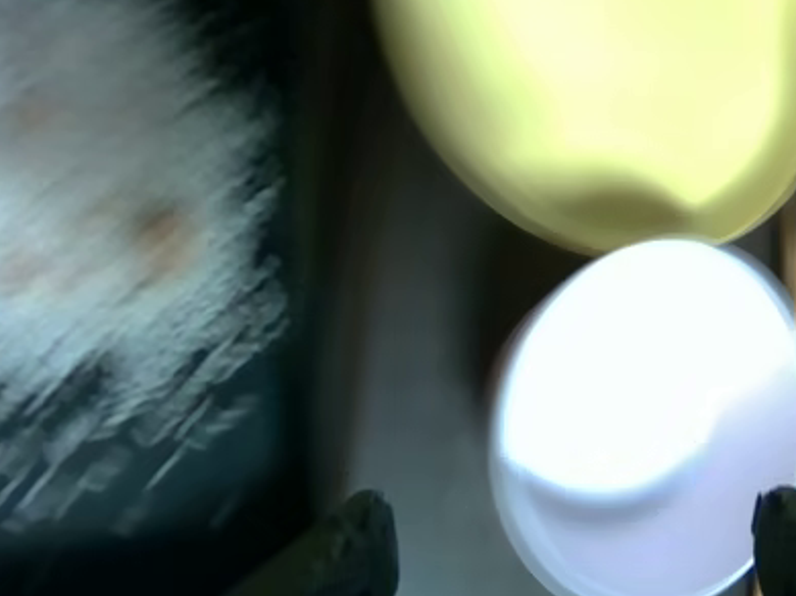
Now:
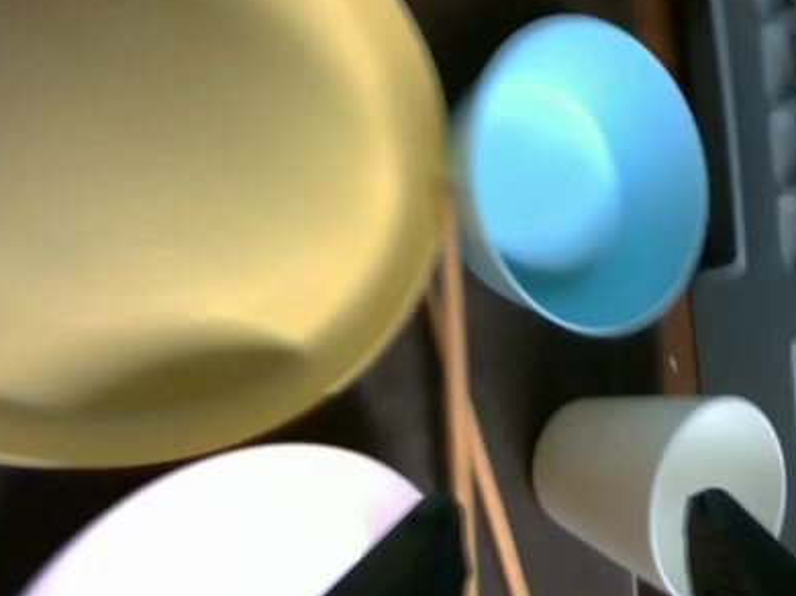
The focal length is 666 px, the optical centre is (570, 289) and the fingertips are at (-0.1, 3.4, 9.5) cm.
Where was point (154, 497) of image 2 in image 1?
[605, 266]
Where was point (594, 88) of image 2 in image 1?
out of view
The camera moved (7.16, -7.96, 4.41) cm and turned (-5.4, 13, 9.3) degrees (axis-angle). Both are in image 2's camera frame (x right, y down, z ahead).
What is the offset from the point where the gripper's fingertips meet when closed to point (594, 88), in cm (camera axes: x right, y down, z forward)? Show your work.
In image 1: out of view, so can't triangulate
Depth ≈ 28.6 cm
Right of the camera = (x − centre x) × depth ÷ focal length = (594 − 570) × 28.6 ÷ 666 = 1.0 cm
Down from the camera = (y − centre y) × depth ÷ focal length = (88 − 289) × 28.6 ÷ 666 = -8.6 cm
Offset = (right, down, depth) − fingertips = (1.0, -8.6, 28.6) − (-0.1, 3.4, 9.5) = (1.1, -12.0, 19.1) cm
Between the fingers? no
